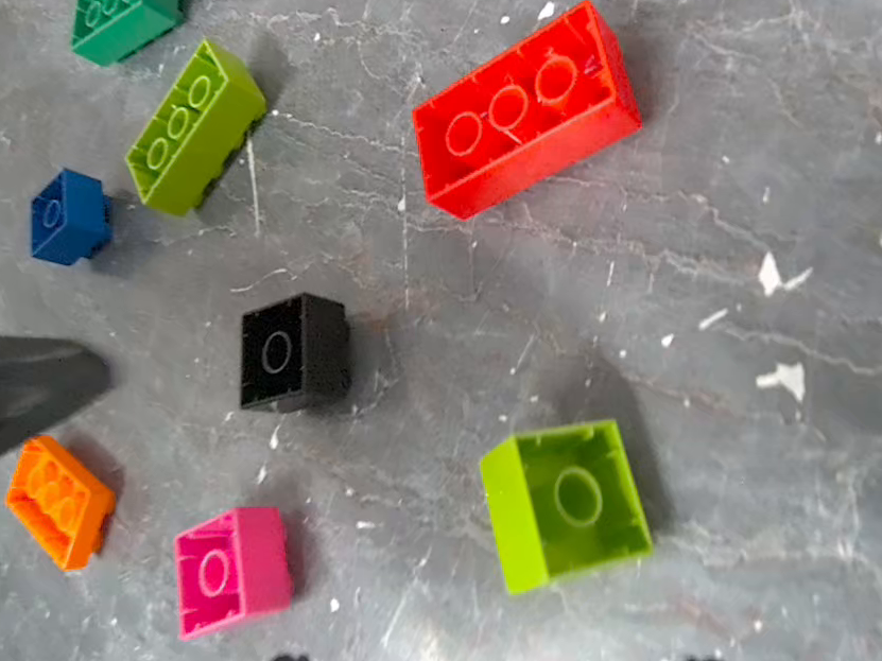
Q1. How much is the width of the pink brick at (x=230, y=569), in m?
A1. Roughly 0.039 m.

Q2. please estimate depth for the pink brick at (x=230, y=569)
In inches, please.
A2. 9.1 in from the camera.

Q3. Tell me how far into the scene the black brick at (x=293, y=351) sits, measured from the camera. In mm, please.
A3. Depth: 234 mm.

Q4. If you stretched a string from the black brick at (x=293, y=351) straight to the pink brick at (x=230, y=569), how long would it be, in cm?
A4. My estimate is 6.8 cm.

